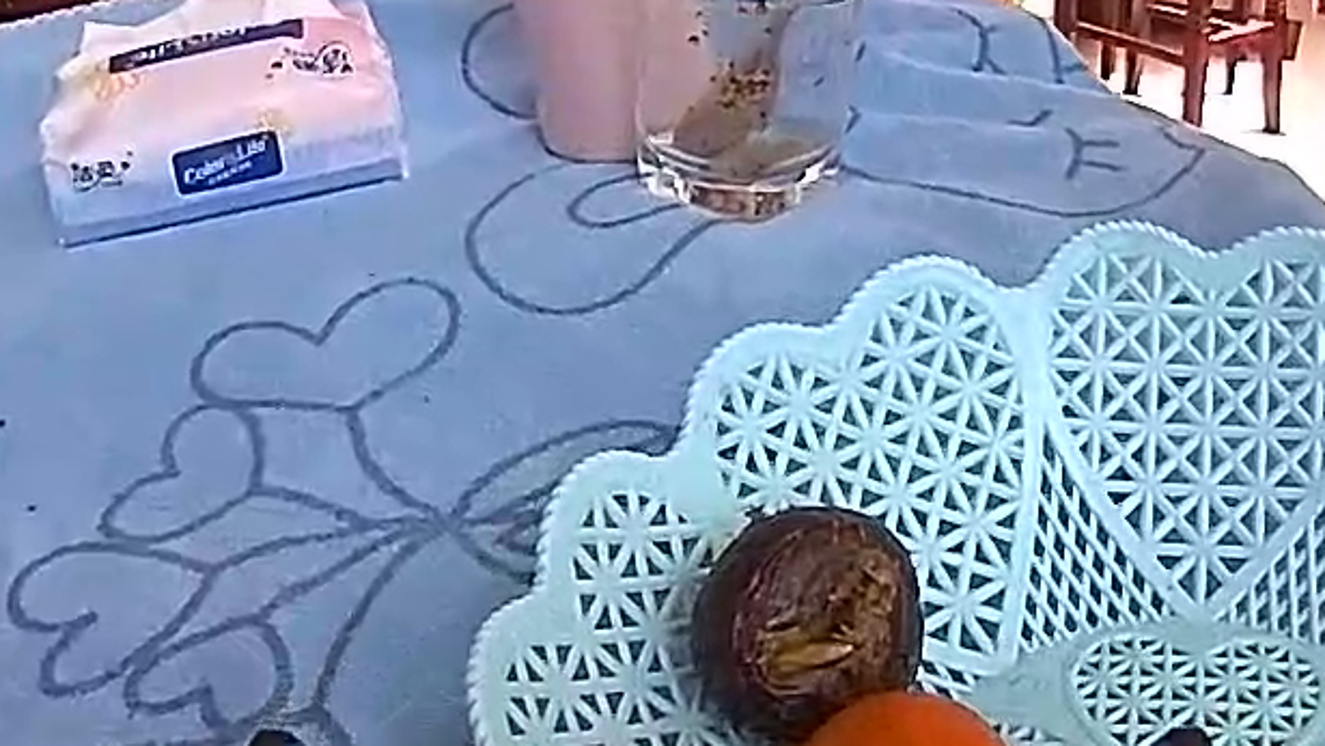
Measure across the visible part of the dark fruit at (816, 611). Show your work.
Actual size ≈ 4.0 cm
Opposite edges: (691, 678), (910, 561)
Size in the image = √((910 - 691)² + (678 - 561)²) = 248 px
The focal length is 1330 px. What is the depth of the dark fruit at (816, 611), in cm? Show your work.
Distance = focal length × actual size / size in the image = 1330 × 4.0 / 248 = 21.5 cm
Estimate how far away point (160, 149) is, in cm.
41.0
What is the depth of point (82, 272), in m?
0.40
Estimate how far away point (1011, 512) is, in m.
0.25
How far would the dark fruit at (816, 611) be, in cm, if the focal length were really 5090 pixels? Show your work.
Distance = focal length × actual size / size in the image = 5090 × 4.0 / 248 = 82.1 cm
